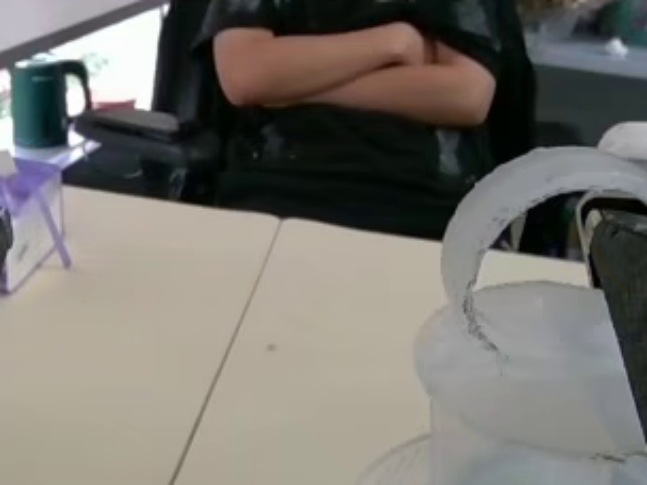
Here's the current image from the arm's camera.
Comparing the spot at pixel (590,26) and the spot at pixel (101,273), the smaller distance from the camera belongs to the spot at pixel (101,273).
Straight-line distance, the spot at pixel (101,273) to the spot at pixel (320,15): 0.693 metres.
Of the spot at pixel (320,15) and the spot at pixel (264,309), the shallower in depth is the spot at pixel (264,309).
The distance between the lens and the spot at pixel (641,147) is 0.188 metres.
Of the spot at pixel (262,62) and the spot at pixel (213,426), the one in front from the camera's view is the spot at pixel (213,426).
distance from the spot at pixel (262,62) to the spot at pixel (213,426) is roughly 0.749 metres
